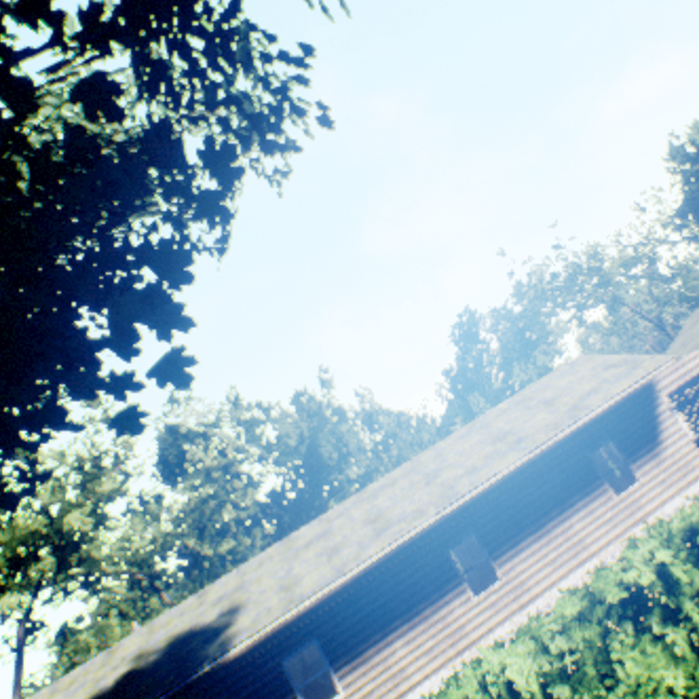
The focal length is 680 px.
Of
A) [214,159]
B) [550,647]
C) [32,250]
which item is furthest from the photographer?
[214,159]

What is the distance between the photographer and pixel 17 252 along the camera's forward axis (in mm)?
9993

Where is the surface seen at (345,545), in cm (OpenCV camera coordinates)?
(8, 554, 2036)

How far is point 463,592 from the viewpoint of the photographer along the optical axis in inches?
754

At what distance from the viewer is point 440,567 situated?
63.6ft

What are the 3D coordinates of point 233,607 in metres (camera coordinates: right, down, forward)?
(-3.04, 7.21, 21.02)

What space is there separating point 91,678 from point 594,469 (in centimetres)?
1586

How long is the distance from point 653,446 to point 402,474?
28.4 ft

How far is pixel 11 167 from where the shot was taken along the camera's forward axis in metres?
9.75

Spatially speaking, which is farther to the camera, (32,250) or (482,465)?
(482,465)

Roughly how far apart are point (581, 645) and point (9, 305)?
8920 mm

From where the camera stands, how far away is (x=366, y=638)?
1905 cm

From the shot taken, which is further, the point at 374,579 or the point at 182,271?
the point at 374,579

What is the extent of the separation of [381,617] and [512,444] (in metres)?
5.93

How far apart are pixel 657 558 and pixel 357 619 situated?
11.6 metres

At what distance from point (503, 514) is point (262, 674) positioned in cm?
747

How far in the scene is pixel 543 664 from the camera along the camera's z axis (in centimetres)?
911

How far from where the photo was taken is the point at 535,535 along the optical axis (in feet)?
63.6

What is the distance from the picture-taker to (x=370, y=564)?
64.2 feet

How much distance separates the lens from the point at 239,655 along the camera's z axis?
1924cm

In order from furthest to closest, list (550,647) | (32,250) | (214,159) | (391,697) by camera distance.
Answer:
(391,697)
(214,159)
(32,250)
(550,647)

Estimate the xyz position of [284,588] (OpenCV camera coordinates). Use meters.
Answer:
(-1.57, 6.46, 20.00)
